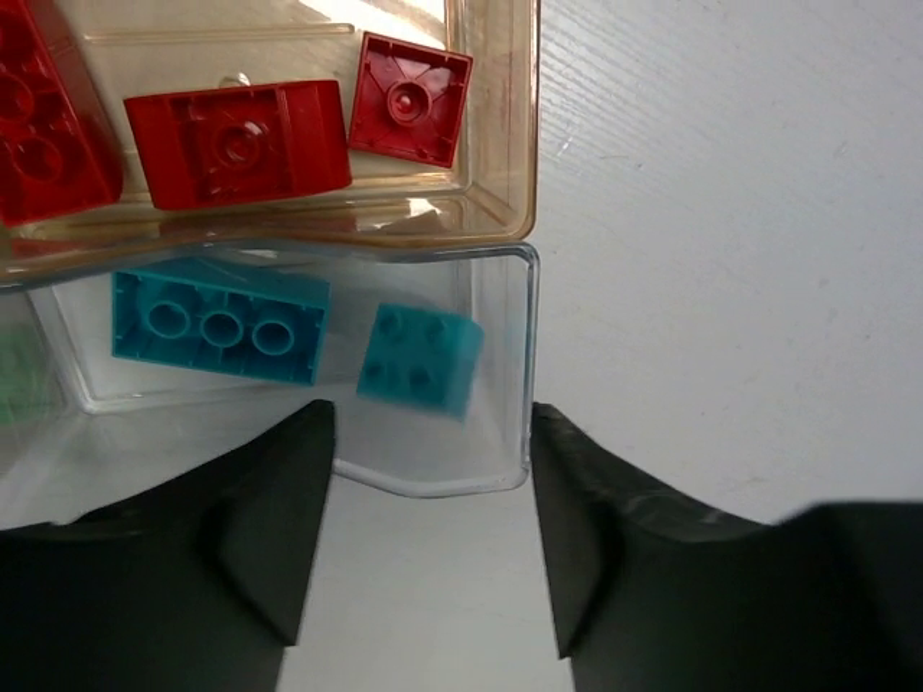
Input: How big is the gap between the gripper tips and the tray at (527, 159)? Roughly is fine. Reply in plain English.
Output: The distance from the fingertips to the tray at (527, 159) is 3 in.
